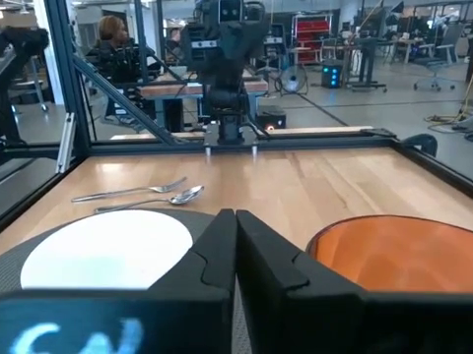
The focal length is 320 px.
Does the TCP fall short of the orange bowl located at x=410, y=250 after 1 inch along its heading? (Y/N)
Y
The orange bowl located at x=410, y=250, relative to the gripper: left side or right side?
right
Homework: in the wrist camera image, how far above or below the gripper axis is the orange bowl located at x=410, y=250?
down: 1.5 inches
